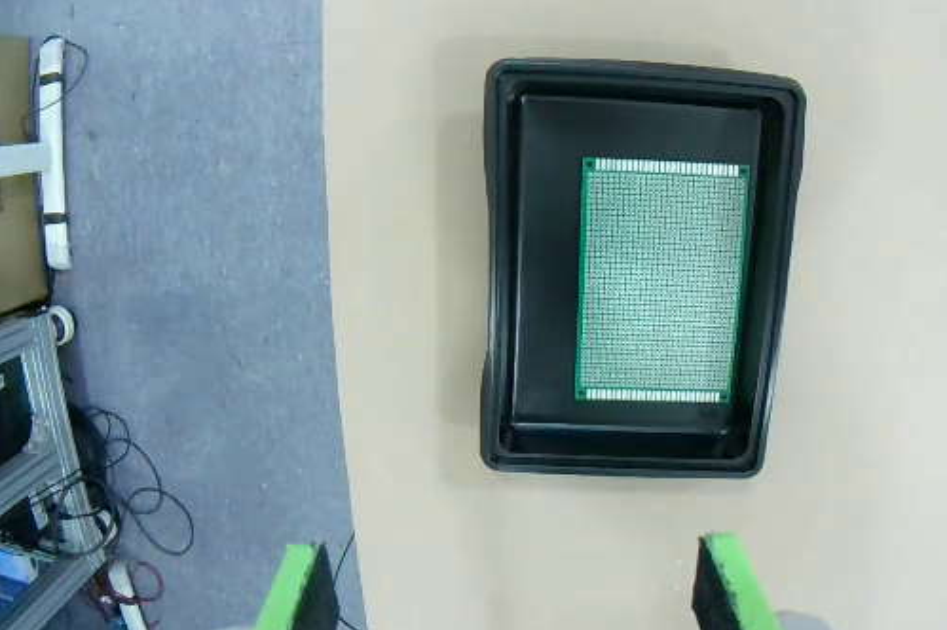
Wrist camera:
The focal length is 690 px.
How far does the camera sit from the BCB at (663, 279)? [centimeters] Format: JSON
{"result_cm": 31.8}
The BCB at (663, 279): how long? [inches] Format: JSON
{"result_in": 4.6}
